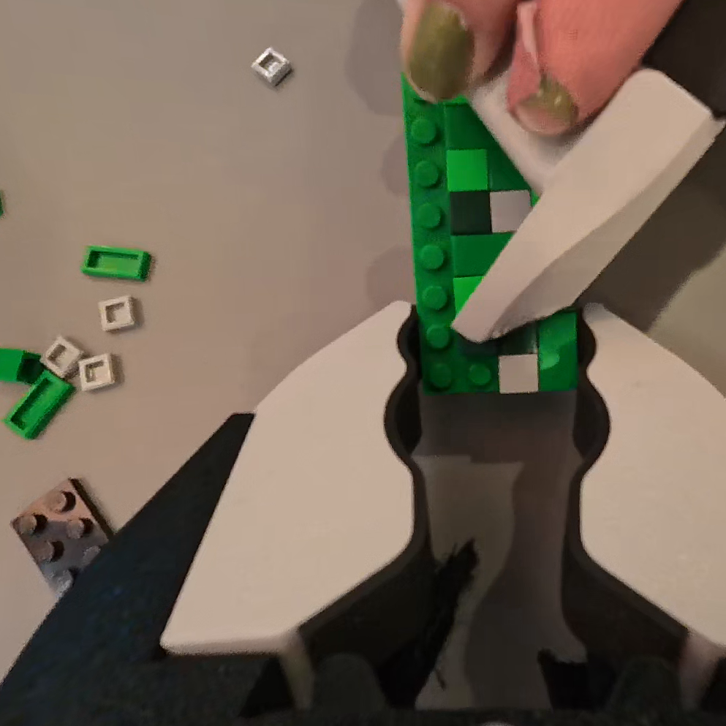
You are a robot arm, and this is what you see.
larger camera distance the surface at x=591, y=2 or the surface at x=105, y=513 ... the surface at x=105, y=513
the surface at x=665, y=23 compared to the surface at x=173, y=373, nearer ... the surface at x=665, y=23
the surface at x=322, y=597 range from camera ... 6.9 cm
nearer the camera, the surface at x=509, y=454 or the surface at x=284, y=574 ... the surface at x=284, y=574
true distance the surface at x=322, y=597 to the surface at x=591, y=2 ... 8.5 cm
